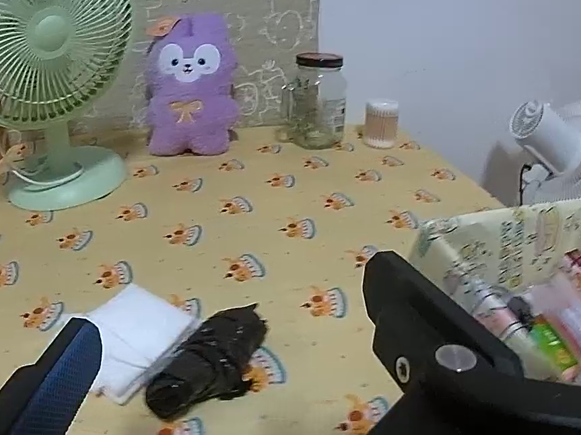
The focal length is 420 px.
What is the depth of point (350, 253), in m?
0.386
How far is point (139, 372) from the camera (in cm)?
23.8
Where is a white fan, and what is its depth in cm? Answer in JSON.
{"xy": [579, 140], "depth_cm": 64.9}
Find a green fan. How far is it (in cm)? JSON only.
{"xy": [40, 16], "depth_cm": 32.5}
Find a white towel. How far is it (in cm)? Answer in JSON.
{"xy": [141, 329], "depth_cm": 26.4}
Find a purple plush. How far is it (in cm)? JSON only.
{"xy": [193, 110], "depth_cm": 56.9}
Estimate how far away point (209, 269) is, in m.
0.363
